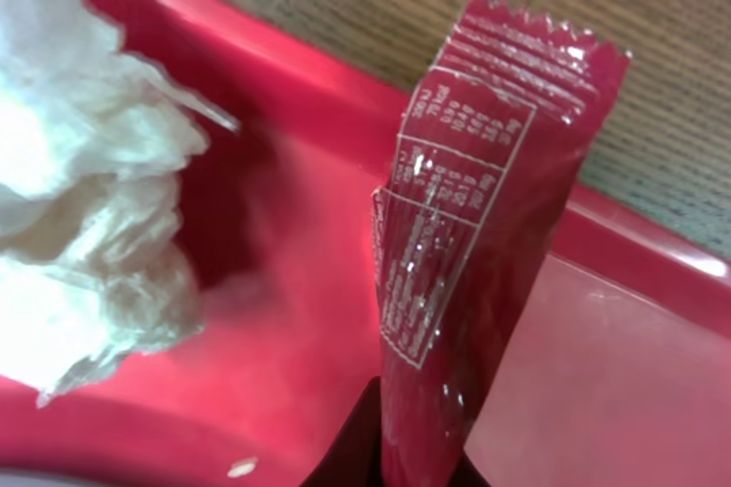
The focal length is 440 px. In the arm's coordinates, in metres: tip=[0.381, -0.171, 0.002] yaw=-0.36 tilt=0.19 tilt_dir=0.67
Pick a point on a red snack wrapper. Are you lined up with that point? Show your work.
Red snack wrapper: pixel (482, 244)
Where the gripper would land: (391, 362)
Gap right in the image ≈ 0.011 m
Gap up in the image ≈ 0.041 m
Image right, in the arm's axes = (cos(yaw), sin(yaw)) = (cos(-0.36), sin(-0.36)) = (0.936, -0.352)
Image up, in the arm's axes = (-sin(yaw), cos(yaw)) = (0.352, 0.936)
Move = gap right × image right + gap up × image up = 0.011 × (0.936, -0.352) + 0.041 × (0.352, 0.936) = (0.025, 0.035) m
Goal = tip + move = (0.381, -0.171) + (0.025, 0.035) = (0.406, -0.136) m
Length of the move = √(0.025² + 0.035²) = 0.043 m
Lined up (within 0.02 m)? 0.043 ≥ 0.02, so no
